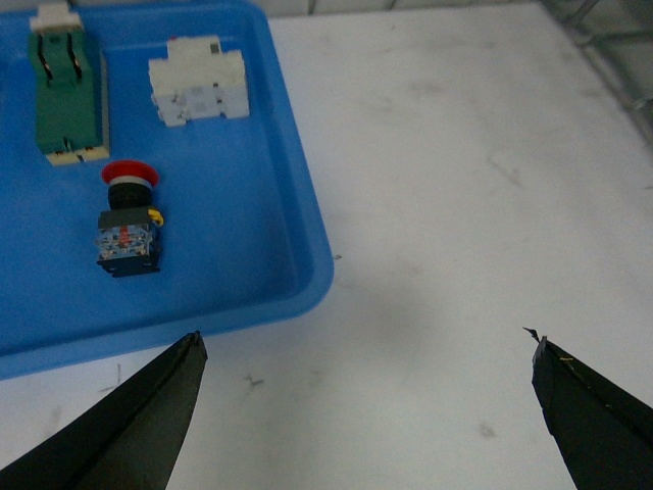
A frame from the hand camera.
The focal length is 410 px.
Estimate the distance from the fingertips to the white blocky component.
Looks like 11.5 in.
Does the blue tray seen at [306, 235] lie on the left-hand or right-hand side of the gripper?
Going by the photo, left.
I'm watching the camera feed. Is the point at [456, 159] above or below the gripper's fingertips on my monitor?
In the frame, the point at [456, 159] is above the gripper's fingertips.
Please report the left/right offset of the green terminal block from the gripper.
For the green terminal block: 8.2 in to the left.
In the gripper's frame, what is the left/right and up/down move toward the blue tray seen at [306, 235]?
In the end effector's frame, pointing the fingers straight at the blue tray seen at [306, 235] calls for a shift of 0.9 in to the left and 2.4 in down.
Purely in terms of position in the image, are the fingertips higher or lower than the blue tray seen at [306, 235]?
In the image, the fingertips appear lower than the blue tray seen at [306, 235].
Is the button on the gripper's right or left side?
Easy: left.
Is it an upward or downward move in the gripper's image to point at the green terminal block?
Camera frame says up.
